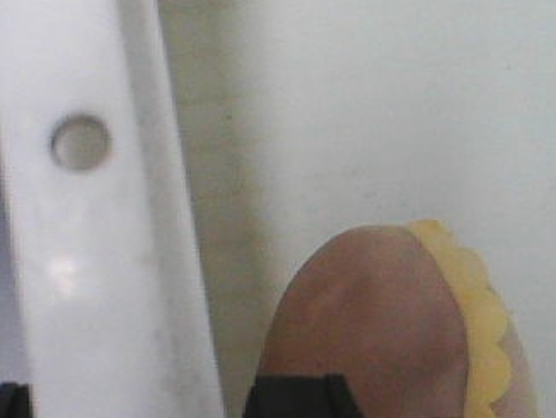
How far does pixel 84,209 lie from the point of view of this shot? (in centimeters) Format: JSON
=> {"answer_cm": 7.7}
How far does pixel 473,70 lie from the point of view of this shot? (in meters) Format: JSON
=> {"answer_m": 0.332}
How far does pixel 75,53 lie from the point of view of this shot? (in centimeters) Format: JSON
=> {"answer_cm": 7.8}
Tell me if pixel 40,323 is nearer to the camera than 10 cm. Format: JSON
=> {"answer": true}
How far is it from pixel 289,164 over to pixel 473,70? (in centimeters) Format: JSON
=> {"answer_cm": 8.0}
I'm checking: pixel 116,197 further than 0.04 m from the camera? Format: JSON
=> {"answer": true}
